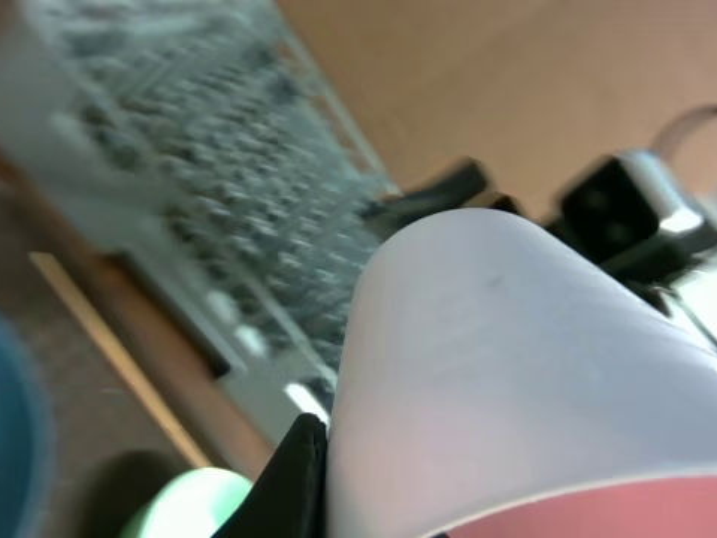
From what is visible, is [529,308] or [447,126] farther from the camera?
[447,126]

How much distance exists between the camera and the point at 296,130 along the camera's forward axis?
787mm

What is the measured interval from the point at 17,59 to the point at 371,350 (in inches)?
14.55

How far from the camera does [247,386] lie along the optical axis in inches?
17.17

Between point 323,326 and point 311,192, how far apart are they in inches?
8.98

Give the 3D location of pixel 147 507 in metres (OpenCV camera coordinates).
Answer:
(-0.148, 0.167, 0.329)

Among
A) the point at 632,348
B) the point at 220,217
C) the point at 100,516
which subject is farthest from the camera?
the point at 220,217

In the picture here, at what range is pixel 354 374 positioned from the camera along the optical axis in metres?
0.09

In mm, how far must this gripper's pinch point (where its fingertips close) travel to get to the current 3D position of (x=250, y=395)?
367

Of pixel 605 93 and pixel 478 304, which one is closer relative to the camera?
pixel 478 304

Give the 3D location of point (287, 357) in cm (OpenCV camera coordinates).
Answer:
(-6.1, 7.6, 41.4)

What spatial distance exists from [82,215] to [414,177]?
628 millimetres

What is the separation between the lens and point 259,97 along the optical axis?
730mm

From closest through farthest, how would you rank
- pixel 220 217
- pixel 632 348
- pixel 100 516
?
pixel 632 348
pixel 100 516
pixel 220 217

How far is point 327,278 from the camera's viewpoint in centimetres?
64.7

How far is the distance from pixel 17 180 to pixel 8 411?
19.5 cm

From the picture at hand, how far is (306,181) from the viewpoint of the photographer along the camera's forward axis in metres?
0.73

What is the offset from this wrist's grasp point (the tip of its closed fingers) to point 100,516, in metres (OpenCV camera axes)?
(-0.160, 0.127, 0.207)

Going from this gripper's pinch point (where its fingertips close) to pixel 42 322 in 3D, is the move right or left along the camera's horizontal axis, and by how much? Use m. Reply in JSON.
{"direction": "left", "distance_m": 0.214}

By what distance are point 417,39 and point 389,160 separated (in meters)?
0.20

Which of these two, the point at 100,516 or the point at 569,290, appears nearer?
the point at 569,290

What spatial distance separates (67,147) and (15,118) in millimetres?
42

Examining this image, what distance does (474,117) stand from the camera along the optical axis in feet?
2.74

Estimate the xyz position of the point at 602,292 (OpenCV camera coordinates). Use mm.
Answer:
(41, 4, 83)

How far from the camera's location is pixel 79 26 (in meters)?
0.40

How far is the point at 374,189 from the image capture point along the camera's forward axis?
0.84 metres

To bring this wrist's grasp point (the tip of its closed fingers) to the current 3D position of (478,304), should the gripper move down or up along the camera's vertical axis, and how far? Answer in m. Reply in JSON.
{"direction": "up", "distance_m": 0.028}
